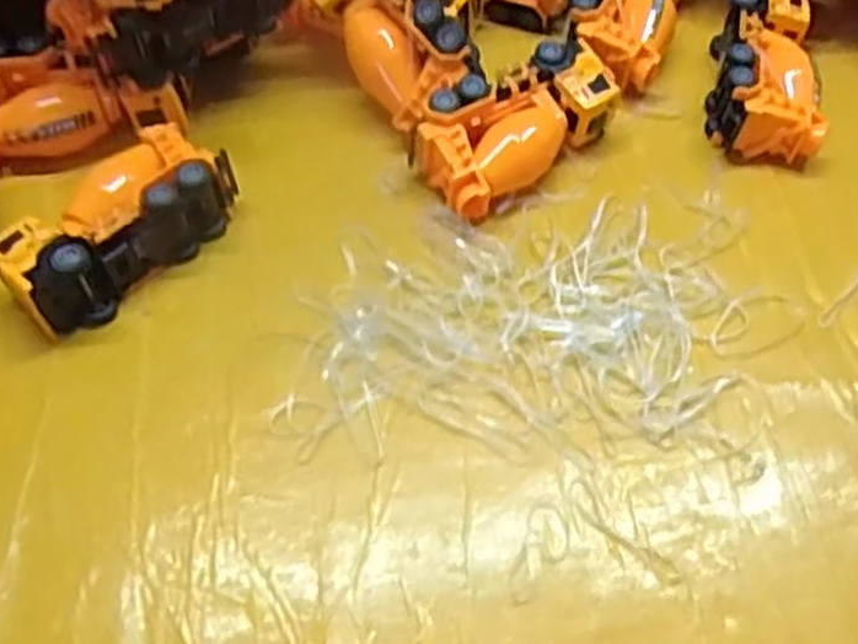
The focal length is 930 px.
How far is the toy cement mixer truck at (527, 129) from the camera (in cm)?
45.5
